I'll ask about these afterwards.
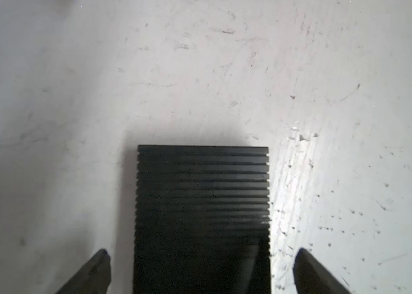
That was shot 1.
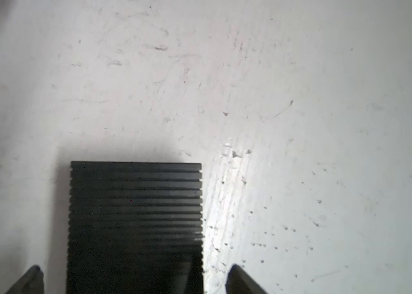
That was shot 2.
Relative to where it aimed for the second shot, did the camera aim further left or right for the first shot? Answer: left
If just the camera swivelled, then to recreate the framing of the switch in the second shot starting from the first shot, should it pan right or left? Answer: right
